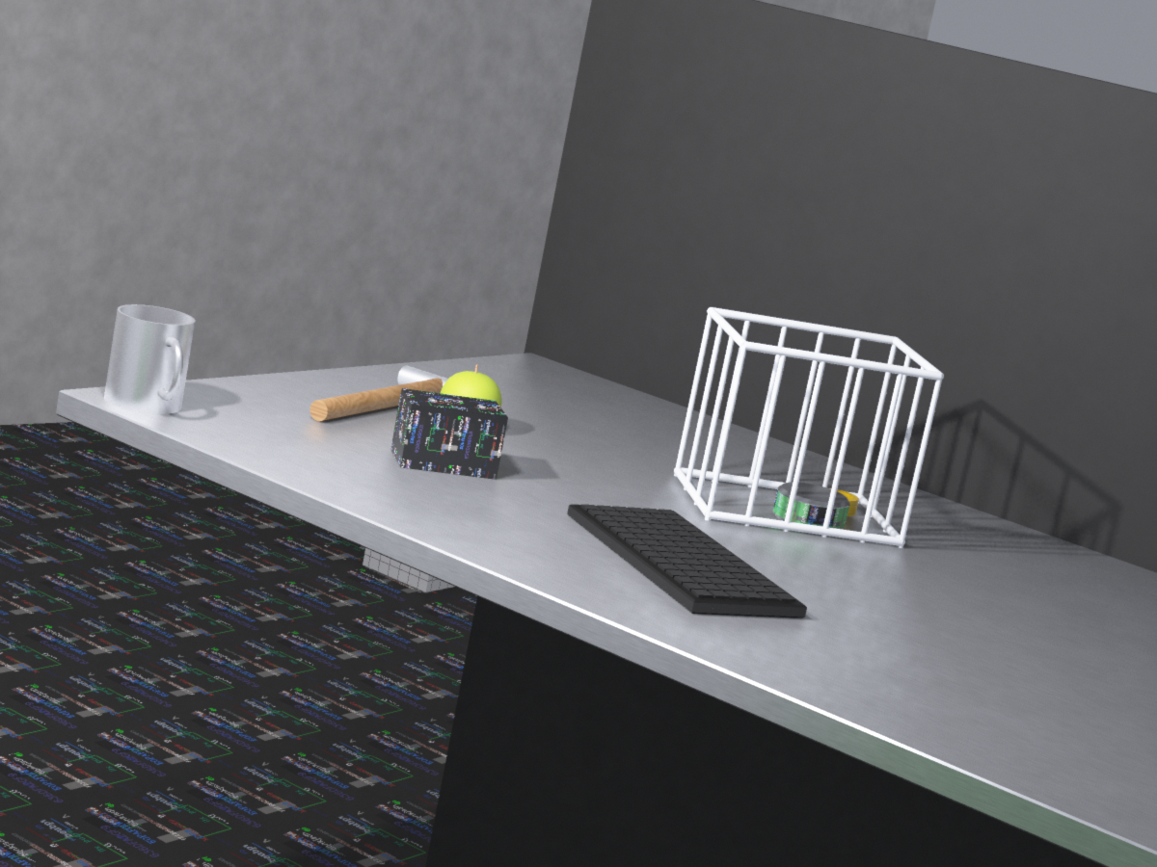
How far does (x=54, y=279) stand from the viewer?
5.55m

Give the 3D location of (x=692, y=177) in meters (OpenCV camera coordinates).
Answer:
(0.152, -0.341, 3.238)

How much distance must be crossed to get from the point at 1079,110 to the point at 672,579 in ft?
2.87

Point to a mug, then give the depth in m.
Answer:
[148, 358], 2.691 m

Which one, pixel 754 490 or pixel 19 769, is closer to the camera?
pixel 754 490

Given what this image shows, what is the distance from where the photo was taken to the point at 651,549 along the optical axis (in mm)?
2502

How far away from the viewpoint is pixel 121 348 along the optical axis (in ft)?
8.85

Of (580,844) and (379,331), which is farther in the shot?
(379,331)

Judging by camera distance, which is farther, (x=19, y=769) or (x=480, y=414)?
(x=19, y=769)

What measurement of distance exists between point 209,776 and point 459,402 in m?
1.34

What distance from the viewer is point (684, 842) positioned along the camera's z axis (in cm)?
332.9

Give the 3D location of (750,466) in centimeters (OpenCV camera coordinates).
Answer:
(21.4, 4.1, 301.3)

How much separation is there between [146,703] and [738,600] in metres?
1.94

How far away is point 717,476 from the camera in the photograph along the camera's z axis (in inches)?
106.76

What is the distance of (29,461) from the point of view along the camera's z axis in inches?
209.74

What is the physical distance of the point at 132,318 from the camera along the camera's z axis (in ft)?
8.81

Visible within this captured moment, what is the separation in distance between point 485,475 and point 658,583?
350mm

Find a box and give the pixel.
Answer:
(448,433)

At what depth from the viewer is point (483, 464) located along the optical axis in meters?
2.71
